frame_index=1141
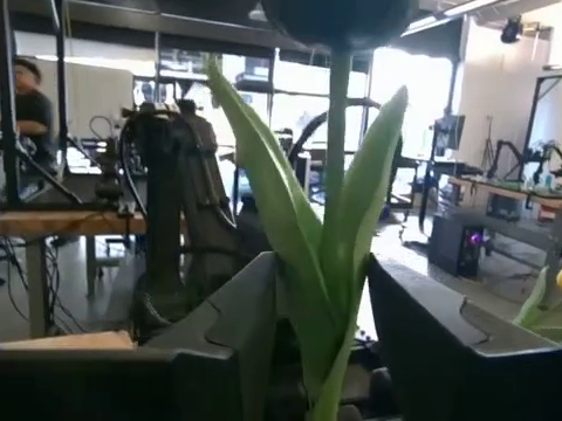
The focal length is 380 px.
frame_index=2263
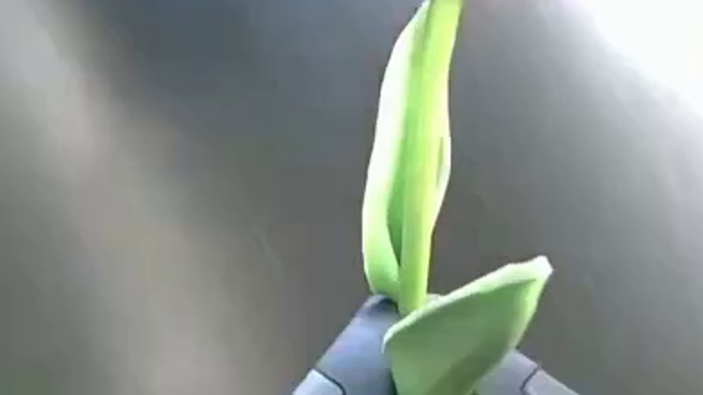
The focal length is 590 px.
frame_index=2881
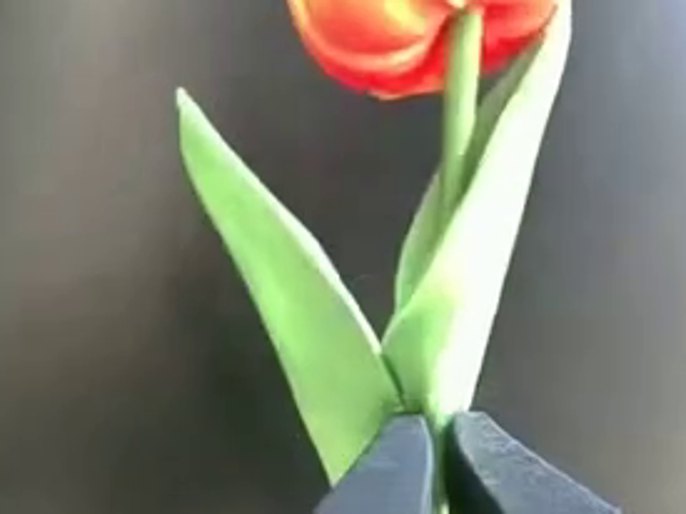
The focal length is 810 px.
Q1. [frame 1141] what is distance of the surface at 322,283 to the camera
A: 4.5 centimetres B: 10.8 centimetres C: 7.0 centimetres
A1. B

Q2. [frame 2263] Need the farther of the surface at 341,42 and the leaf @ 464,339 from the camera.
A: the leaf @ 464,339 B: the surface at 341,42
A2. B

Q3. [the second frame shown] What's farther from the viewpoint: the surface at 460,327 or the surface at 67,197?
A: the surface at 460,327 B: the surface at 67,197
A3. B

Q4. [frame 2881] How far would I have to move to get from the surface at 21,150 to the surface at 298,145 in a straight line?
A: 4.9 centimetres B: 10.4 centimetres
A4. A

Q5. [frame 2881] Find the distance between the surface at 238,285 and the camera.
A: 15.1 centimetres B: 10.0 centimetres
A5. A

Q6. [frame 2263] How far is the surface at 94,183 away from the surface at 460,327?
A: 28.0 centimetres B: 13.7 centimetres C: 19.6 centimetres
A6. C

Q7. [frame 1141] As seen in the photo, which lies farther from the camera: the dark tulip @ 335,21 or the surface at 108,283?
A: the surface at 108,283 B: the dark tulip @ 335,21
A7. A

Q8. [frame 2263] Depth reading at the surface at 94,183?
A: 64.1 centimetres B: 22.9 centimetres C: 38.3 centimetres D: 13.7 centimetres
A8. B

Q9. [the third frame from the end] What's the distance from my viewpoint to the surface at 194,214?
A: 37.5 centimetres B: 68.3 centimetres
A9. A

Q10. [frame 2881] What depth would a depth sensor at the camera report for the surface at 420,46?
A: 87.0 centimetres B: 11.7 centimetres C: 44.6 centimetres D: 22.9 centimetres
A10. B

